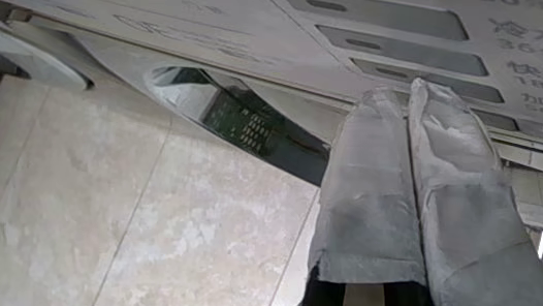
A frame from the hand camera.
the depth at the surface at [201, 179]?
4.1 ft
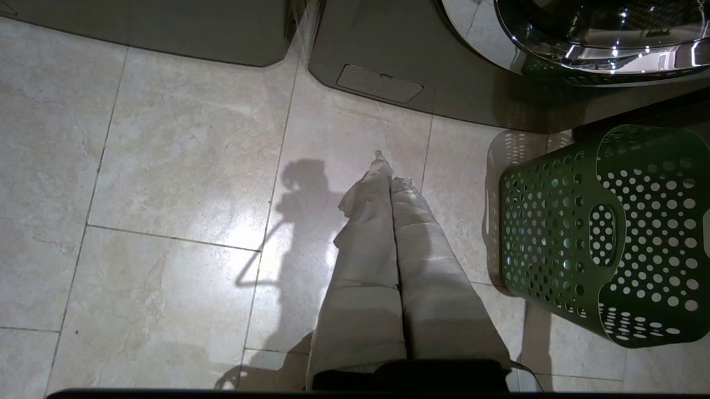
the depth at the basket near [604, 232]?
2.0 ft
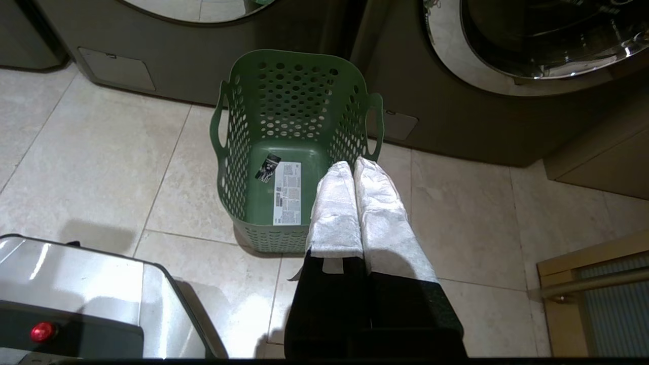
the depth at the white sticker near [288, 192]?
2.9 ft
